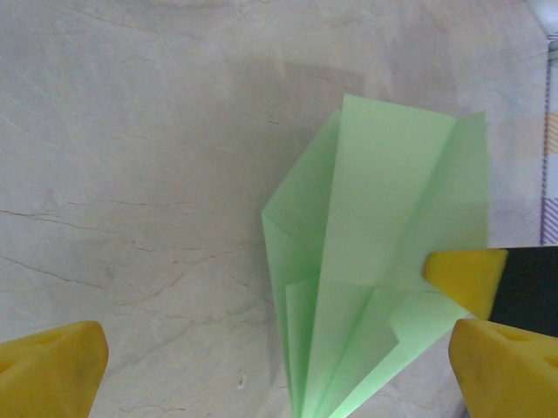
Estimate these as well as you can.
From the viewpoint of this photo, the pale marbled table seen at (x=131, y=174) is 7 inches away.
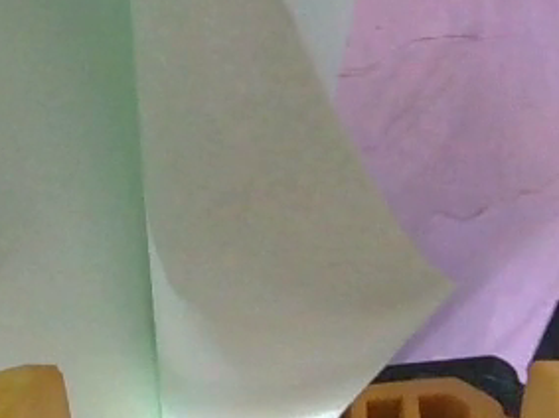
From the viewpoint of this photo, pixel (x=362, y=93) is 6 inches away.
